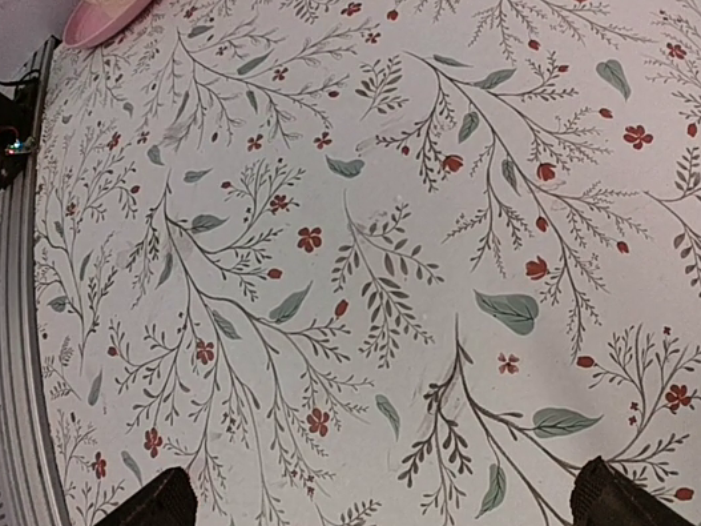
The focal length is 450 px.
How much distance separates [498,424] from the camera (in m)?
0.197

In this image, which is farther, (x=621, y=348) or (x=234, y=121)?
(x=234, y=121)

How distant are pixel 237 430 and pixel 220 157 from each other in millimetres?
190

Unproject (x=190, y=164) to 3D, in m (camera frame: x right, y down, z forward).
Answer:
(-0.123, -0.075, 0.328)

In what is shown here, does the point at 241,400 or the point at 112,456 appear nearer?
the point at 241,400

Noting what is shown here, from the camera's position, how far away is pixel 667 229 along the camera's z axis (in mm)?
193

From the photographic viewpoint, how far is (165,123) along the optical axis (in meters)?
0.360

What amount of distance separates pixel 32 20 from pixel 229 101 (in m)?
0.564

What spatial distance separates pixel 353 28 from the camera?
315 millimetres

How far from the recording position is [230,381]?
256 mm

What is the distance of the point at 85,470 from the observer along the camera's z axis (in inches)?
10.96

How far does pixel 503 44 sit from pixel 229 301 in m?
0.242

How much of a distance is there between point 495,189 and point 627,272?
0.272 ft

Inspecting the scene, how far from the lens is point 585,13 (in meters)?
0.248

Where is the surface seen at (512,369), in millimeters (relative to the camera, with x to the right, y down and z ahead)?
(77, 51, 203)

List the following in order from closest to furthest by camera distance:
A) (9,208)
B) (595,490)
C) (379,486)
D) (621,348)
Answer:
(595,490)
(621,348)
(379,486)
(9,208)

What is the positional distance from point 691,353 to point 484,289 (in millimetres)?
111

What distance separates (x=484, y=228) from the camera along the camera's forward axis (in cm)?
23.0

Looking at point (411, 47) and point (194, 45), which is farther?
point (194, 45)

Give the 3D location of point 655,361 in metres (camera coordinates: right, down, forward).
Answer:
(0.143, 0.047, 0.177)

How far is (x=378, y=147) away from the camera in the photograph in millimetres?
270

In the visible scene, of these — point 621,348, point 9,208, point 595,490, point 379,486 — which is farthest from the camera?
point 9,208

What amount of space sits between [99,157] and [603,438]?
1.492ft
